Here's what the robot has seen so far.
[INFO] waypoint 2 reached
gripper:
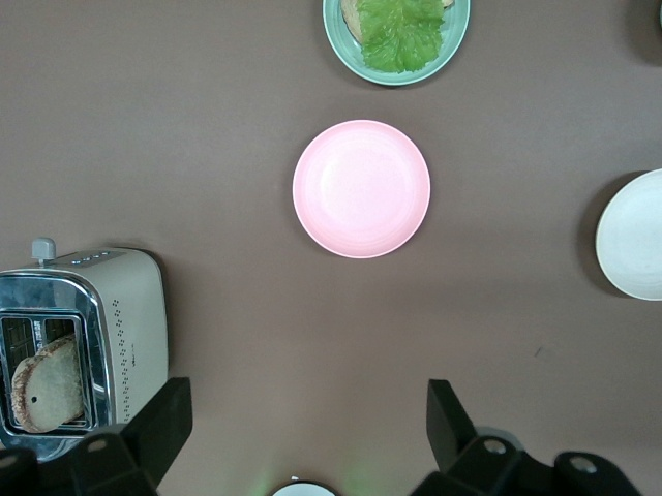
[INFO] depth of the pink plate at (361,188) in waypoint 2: 0.606 meters
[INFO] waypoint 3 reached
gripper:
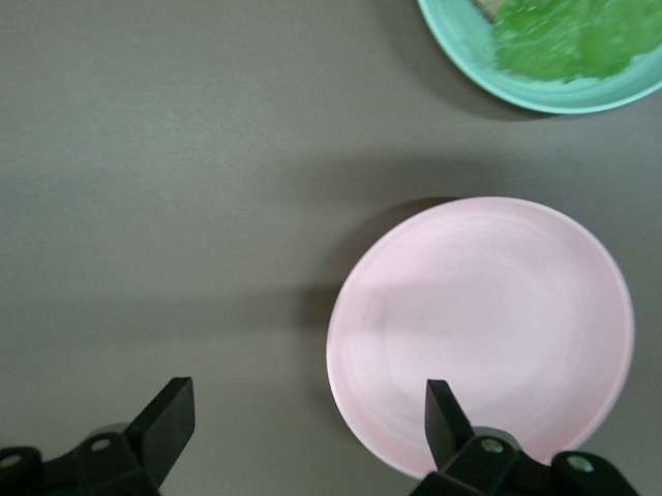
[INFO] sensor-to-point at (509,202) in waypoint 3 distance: 0.242 meters
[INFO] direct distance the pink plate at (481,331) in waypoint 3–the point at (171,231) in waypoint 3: 0.222 meters
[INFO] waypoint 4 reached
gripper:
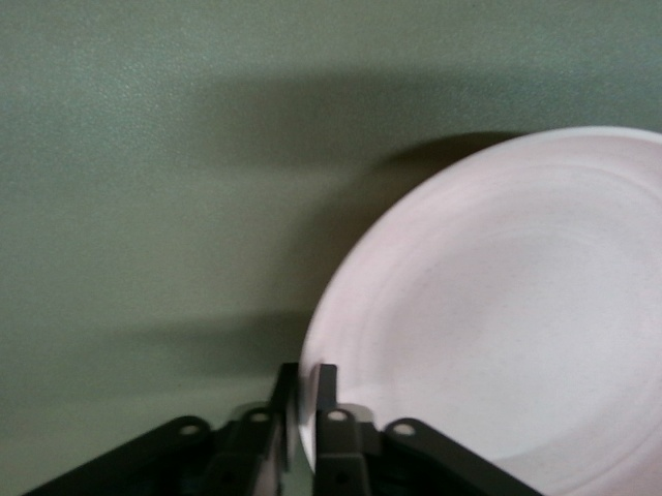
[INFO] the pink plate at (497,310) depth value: 0.173 meters
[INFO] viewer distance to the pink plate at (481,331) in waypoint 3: 0.281 meters
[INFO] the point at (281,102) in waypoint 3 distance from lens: 0.247 meters
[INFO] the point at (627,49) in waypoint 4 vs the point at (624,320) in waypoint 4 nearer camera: The point at (627,49) in waypoint 4
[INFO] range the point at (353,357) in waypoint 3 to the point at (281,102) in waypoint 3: 0.171 meters
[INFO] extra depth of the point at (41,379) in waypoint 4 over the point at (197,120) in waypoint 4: 0.026 meters
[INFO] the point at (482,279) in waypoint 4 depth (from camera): 0.167 meters
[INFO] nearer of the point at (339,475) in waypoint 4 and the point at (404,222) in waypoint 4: The point at (339,475) in waypoint 4
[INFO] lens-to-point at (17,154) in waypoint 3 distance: 0.246 meters
